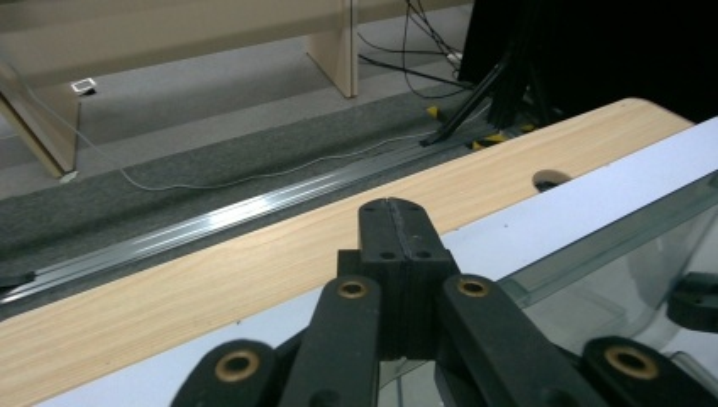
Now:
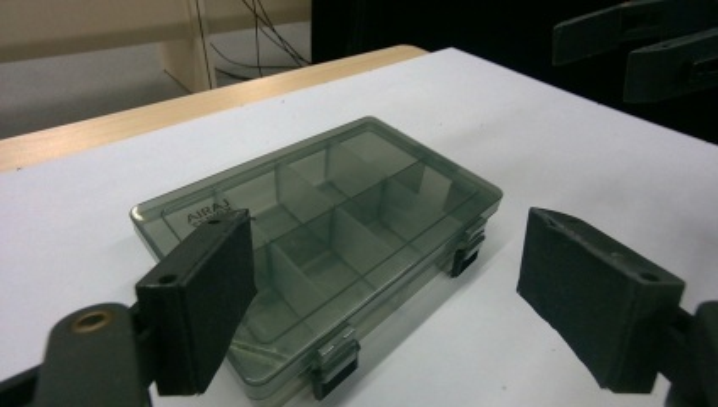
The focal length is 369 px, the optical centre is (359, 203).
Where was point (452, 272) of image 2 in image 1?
out of view
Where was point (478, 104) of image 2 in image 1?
out of view
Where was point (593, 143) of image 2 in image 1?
out of view
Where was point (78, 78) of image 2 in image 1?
[234, 60]
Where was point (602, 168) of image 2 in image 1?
out of view
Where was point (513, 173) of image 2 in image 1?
out of view
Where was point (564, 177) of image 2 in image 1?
out of view
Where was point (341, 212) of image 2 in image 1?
out of view
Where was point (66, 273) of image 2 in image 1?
out of view
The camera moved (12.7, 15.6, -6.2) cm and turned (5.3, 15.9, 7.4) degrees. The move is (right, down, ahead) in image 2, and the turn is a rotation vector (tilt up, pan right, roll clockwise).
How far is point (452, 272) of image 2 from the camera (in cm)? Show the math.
Same point in image 1: out of view, so can't triangulate
Depth ≈ 24.5 cm
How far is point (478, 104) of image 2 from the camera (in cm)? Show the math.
Same point in image 1: out of view, so can't triangulate
Depth ≈ 46.8 cm
